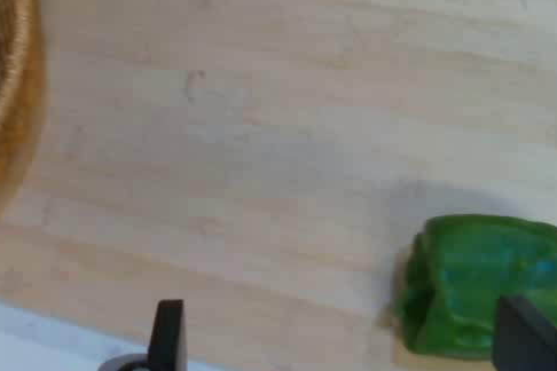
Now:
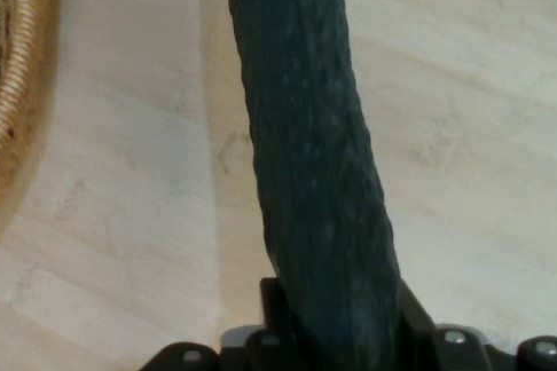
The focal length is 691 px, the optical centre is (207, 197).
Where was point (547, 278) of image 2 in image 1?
[439, 130]
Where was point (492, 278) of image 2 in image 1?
[399, 138]
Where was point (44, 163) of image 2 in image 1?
[47, 119]
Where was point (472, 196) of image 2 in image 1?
[375, 83]
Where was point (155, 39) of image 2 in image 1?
[119, 14]
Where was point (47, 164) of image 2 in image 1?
[50, 119]
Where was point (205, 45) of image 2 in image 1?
[159, 12]
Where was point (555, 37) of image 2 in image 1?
out of view
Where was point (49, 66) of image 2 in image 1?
[40, 48]
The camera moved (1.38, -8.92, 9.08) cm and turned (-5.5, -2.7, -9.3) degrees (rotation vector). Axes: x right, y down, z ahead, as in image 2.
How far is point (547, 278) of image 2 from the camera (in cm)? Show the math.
Same point in image 1: (439, 130)
Lens distortion: small
With the camera's turn undone = (439, 130) rotated by (5.5, 2.7, 9.3) degrees = (492, 103)
Parallax in y = 103 − 278 = -175 px
Pixels from centre = 103 − 197 = -94 px
Depth = (focal length × move down − pixels from centre × move ahead) ÷ parallax = (691 × (-8.92) − (-94) × 9.08) ÷ (-175) = (-6163.72 − (-853.52)) ÷ (-175) = -5310.2 ÷ (-175) = 30.3 cm
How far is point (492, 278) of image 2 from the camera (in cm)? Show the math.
Same point in image 1: (399, 138)
Lens distortion: small
With the camera's turn undone = (399, 138) rotated by (5.5, 2.7, 9.3) degrees = (449, 105)
Parallax in y = 105 − 278 = -173 px
Pixels from centre = 105 − 197 = -92 px
Depth = (focal length × move down − pixels from centre × move ahead) ÷ parallax = (691 × (-8.92) − (-92) × 9.08) ÷ (-173) = (-6163.72 − (-835.36)) ÷ (-173) = -5328.36 ÷ (-173) = 30.8 cm
